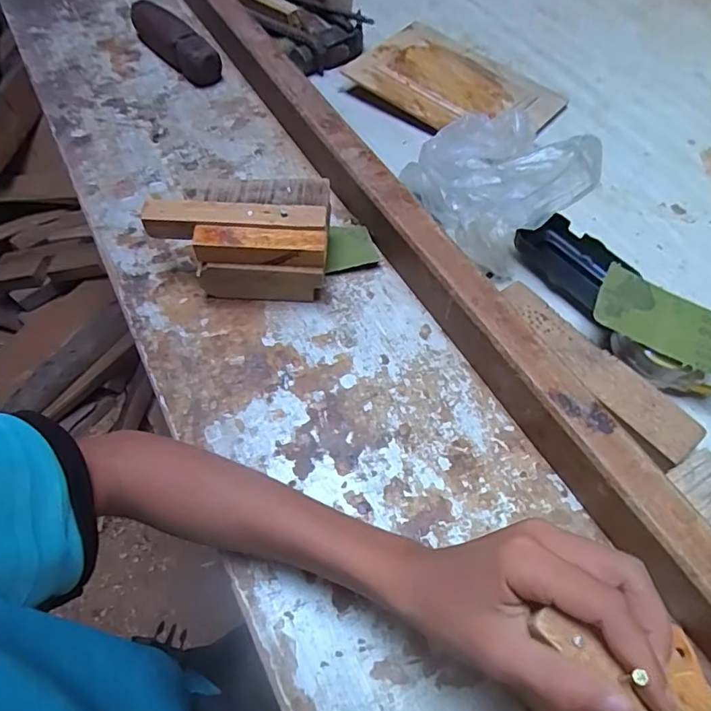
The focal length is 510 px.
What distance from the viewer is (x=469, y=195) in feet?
1.37

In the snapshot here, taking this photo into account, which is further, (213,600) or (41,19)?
(213,600)

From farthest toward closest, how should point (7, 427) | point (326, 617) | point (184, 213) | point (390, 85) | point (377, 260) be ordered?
1. point (390, 85)
2. point (377, 260)
3. point (184, 213)
4. point (326, 617)
5. point (7, 427)

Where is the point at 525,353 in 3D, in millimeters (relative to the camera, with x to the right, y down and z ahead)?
(120, 0, 365)

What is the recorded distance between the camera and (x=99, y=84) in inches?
25.35

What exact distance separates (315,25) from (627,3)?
1.495ft

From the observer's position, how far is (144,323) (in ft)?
1.42

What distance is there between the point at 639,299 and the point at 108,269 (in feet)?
1.49

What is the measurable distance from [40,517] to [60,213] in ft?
4.55

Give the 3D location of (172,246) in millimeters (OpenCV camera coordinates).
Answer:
(-171, -100, 481)

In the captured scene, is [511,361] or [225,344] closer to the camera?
[511,361]

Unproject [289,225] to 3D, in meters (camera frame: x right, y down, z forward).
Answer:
(-0.054, -0.104, 0.418)

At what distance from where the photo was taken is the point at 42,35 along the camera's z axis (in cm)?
71.7

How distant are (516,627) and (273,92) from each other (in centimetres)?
57.5

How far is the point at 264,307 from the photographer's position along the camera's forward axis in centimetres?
44.6

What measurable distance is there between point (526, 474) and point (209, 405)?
0.24 metres

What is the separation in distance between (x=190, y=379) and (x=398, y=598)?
242 millimetres

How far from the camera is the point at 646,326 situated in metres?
0.40

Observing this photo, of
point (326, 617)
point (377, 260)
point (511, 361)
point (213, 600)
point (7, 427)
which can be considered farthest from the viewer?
point (213, 600)

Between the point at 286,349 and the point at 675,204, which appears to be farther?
the point at 675,204

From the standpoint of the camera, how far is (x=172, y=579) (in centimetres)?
102.3

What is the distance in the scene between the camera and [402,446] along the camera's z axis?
37.3 centimetres

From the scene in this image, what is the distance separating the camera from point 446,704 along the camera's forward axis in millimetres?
282
